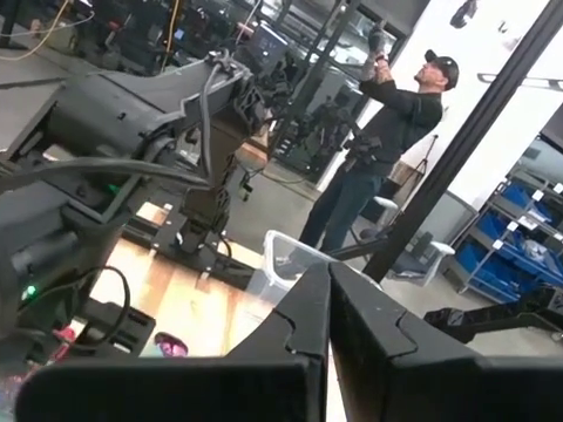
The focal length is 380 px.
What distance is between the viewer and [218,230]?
2.446 ft

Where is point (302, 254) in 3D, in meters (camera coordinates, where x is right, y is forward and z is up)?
(0.041, 0.752, -0.087)

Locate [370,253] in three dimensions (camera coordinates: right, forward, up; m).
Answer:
(0.181, 0.767, -0.087)

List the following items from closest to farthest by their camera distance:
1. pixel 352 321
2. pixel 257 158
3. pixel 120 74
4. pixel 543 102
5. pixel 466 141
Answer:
pixel 352 321
pixel 120 74
pixel 466 141
pixel 257 158
pixel 543 102

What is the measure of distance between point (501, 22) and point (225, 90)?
15.206 ft

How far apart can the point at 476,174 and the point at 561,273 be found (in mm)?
1829

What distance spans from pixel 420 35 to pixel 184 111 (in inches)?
188.64

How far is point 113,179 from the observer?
0.246 m

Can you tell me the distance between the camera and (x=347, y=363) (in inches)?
3.18

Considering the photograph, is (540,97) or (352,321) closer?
(352,321)

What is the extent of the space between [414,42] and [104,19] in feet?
11.531

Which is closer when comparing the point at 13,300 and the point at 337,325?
the point at 337,325

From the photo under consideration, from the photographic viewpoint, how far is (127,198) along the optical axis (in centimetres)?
25.1

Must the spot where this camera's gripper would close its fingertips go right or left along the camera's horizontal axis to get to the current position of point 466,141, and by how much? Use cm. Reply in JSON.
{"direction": "right", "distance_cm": 32.4}

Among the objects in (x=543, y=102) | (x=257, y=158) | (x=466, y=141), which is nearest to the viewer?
(x=466, y=141)

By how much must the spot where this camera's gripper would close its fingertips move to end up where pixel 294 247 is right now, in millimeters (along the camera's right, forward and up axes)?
(12, 635, -52)

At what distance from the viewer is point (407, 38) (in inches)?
173.54

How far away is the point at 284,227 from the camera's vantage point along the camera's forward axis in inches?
141.81

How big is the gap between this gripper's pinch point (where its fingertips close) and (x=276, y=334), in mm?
47

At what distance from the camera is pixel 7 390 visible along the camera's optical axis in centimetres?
38.1

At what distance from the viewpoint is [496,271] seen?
14.388 feet

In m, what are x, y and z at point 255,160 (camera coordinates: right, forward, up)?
(-0.140, 2.056, 0.274)

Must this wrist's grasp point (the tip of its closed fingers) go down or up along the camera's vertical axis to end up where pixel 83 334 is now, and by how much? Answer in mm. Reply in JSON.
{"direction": "down", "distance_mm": 88}

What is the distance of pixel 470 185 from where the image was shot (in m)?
3.865

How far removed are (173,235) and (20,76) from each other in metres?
3.826

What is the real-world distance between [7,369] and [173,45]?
465.0 cm

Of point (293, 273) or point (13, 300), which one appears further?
point (293, 273)
